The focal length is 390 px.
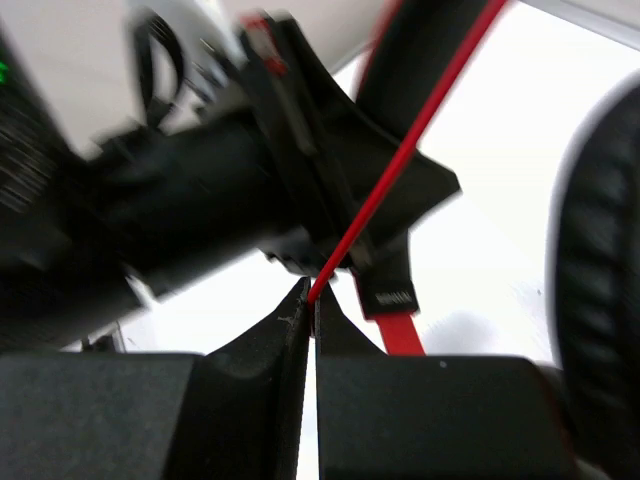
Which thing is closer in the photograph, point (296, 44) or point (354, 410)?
point (354, 410)

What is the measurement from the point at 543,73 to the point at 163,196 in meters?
0.483

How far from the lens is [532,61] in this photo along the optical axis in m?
0.469

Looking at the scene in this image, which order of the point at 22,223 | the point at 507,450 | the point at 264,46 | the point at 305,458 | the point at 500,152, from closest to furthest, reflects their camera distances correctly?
the point at 507,450, the point at 305,458, the point at 22,223, the point at 264,46, the point at 500,152

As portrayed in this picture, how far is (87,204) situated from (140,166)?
2.0 cm

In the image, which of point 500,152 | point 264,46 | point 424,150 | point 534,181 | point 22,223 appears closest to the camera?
point 22,223

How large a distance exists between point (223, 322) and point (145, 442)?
465 mm

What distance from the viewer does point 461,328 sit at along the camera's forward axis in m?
0.371

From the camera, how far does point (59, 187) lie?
114 millimetres

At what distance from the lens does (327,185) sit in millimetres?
141

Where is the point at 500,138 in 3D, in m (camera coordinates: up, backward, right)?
(0.111, -0.441, 0.194)

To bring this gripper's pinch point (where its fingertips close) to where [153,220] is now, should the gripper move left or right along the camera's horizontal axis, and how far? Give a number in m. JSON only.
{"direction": "left", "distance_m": 0.052}

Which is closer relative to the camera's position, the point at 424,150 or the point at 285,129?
the point at 285,129

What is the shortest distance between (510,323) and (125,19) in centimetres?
53.8

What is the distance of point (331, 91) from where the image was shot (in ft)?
0.513

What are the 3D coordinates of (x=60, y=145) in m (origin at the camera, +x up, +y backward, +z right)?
(0.027, -0.115, -0.080)

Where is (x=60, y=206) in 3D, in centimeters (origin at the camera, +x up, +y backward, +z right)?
(0.9, -11.4, -7.9)

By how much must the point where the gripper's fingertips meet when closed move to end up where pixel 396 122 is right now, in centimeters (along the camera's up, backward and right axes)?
(6.8, -1.9, 3.5)

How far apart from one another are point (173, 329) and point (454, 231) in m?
0.361

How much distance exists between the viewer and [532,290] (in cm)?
36.2

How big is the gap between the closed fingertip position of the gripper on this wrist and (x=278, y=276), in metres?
0.327

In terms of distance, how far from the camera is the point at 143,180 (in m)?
0.129

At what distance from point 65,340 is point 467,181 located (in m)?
0.401

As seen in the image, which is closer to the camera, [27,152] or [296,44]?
[27,152]

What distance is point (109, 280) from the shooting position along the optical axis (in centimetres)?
12.4

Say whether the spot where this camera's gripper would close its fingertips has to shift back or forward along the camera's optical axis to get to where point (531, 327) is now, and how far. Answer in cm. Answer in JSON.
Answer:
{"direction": "forward", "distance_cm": 20.0}

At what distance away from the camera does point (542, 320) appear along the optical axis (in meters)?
0.349
